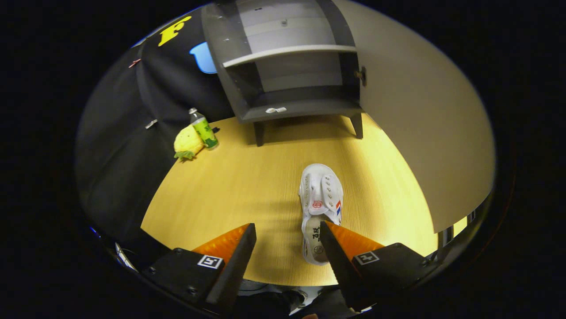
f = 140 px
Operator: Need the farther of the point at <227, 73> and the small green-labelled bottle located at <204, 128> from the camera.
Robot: small green-labelled bottle located at <204, 128>
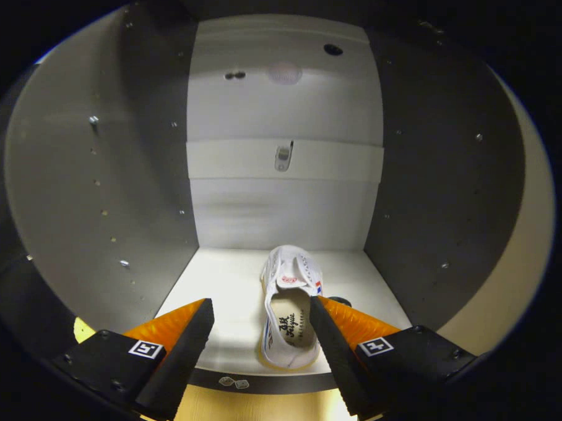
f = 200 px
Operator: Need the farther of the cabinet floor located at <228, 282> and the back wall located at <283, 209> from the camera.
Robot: back wall
